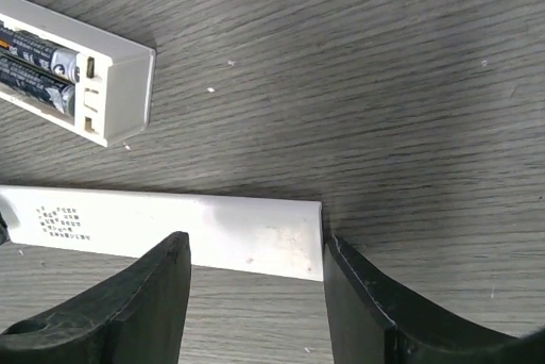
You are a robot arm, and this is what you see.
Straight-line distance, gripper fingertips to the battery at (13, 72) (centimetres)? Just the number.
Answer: 9.8
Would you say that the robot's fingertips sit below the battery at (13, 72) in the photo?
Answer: yes
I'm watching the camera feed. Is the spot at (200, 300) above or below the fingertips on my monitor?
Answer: below
